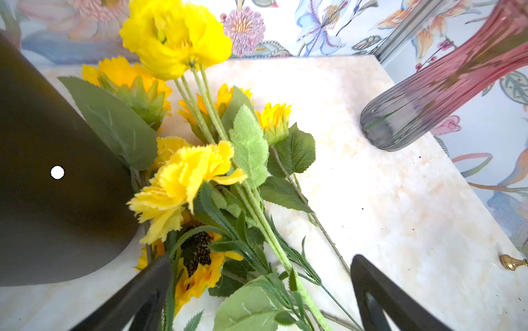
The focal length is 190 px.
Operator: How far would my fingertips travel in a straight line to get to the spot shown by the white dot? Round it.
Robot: 10 centimeters
